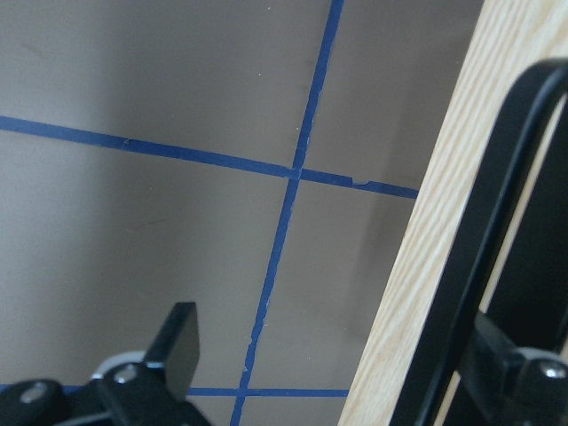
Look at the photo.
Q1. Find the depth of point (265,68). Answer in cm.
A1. 31.7 cm

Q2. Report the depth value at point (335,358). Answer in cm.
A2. 41.9 cm

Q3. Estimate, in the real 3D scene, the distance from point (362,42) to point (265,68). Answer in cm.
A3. 8.1 cm

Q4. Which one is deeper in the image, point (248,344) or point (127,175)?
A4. point (248,344)

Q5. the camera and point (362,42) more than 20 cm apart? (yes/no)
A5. yes

